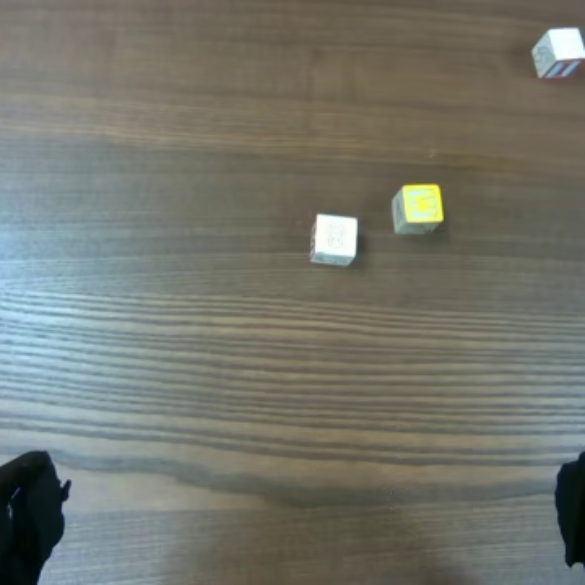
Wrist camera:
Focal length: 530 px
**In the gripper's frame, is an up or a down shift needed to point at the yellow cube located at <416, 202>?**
Move the gripper down.

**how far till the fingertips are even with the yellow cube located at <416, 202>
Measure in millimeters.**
About 320 mm.

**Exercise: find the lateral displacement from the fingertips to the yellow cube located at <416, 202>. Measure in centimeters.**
7.4 cm right, approximately.

